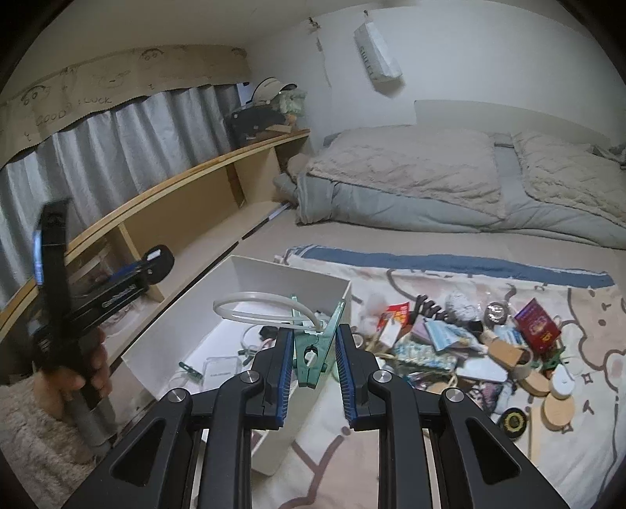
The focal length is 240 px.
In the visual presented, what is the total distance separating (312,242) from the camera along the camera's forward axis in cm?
74.5

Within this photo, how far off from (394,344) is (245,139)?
1177mm

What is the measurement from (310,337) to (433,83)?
1.178 m

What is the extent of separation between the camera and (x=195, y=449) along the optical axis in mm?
54

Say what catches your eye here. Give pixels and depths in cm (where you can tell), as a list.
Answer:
- small black tin [513, 421]
- green clip [313, 356]: 11.4 cm
- white box [290, 274]: 43.6 cm
- long wooden shelf [196, 196]: 89.3 cm

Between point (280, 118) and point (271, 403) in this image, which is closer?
point (271, 403)

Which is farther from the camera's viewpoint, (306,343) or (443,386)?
(443,386)

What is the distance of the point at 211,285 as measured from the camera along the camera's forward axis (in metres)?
0.445

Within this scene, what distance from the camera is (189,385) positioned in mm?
353

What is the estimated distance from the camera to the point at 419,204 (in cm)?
69.3

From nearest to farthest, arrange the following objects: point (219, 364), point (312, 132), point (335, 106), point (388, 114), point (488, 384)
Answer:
point (488, 384) → point (219, 364) → point (388, 114) → point (335, 106) → point (312, 132)

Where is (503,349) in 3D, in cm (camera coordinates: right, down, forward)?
(28.0, 12.0, 26.2)

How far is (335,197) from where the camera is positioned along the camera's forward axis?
781mm

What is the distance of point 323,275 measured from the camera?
40.1cm

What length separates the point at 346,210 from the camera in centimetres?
78.1

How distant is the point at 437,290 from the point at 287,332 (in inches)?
16.34

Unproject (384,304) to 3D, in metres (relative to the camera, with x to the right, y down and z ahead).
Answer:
(0.123, 0.062, 0.412)

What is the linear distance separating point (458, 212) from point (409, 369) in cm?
57.2
